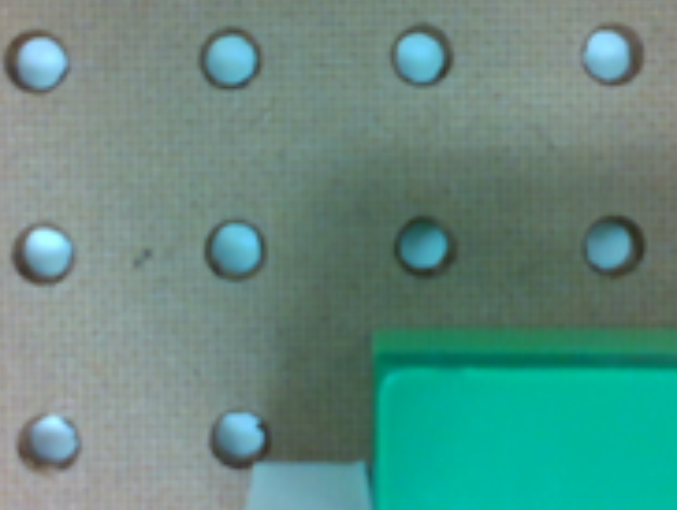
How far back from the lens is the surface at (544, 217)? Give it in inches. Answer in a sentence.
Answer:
From where the picture was taken, the surface at (544, 217) is about 6.0 in away.
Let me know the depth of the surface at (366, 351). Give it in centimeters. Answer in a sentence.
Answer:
Measured from the camera, the surface at (366, 351) is 15.3 cm away.
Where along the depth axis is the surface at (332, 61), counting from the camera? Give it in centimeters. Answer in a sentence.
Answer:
Along the camera's viewing axis, the surface at (332, 61) is 14.9 cm out.
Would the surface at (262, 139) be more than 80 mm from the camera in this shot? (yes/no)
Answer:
Yes
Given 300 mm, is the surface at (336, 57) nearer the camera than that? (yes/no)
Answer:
Yes
